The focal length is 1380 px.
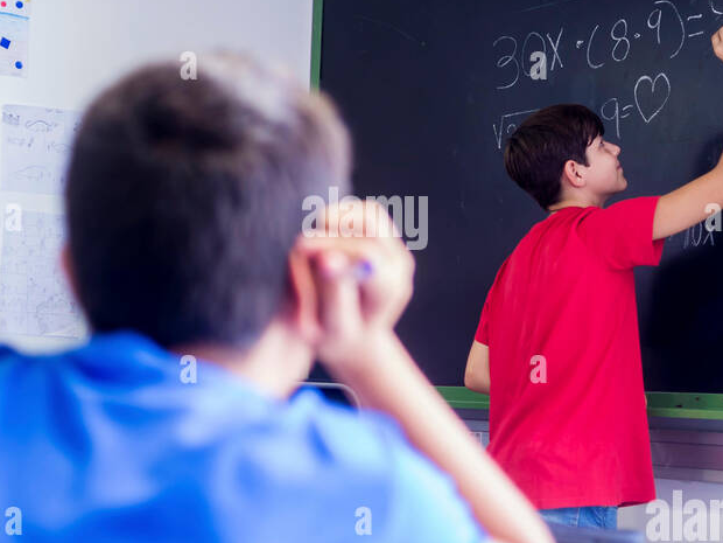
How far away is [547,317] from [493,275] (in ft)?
2.53

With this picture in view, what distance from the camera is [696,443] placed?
3.17 metres

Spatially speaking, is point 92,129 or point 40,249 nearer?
point 92,129

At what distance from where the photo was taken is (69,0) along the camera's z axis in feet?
13.6

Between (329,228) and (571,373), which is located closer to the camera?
(329,228)

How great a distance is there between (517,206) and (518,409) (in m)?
0.81

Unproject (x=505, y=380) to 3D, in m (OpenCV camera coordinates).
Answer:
(0.33, 0.25, 3.14)

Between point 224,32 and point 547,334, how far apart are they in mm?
1863

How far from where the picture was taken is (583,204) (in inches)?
125

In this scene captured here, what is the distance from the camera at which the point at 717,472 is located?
123 inches

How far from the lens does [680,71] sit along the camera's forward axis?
10.7 ft

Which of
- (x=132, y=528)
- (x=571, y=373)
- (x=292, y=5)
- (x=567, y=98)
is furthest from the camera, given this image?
(x=292, y=5)

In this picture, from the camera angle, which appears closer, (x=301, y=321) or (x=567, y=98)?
(x=301, y=321)

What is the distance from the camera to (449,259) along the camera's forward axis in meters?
3.94

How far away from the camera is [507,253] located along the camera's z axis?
12.3 feet

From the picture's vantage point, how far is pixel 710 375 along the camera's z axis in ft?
10.2

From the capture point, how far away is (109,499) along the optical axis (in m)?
0.76

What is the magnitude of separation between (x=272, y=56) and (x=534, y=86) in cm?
280

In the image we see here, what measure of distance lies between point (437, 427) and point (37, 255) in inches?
124

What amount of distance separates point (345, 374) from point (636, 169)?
2427 mm

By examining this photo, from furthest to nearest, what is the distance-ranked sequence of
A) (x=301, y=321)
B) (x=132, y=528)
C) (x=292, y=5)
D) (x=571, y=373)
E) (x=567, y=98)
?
(x=292, y=5) → (x=567, y=98) → (x=571, y=373) → (x=301, y=321) → (x=132, y=528)

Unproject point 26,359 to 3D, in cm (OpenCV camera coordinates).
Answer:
(-21, 5, 87)

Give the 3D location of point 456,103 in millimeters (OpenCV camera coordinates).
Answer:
(272, -481, 3963)
